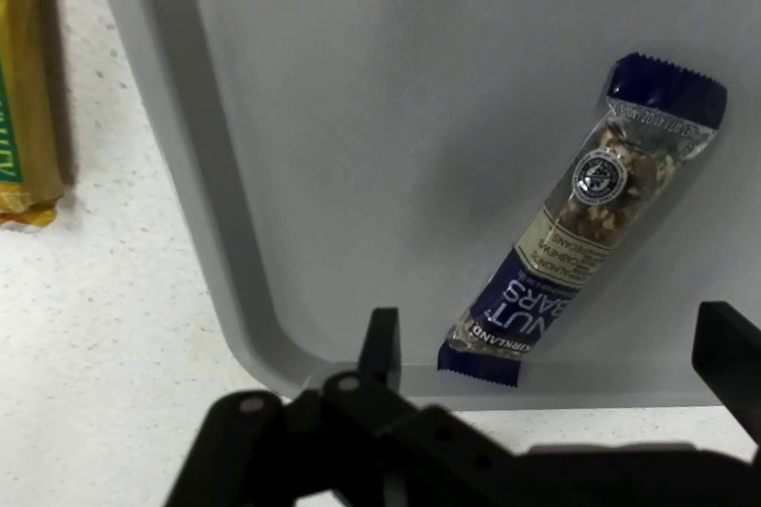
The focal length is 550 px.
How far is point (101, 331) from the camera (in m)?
0.27
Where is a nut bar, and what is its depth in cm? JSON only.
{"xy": [579, 226], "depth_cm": 21.0}
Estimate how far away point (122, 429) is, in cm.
31.7
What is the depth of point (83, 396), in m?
0.30
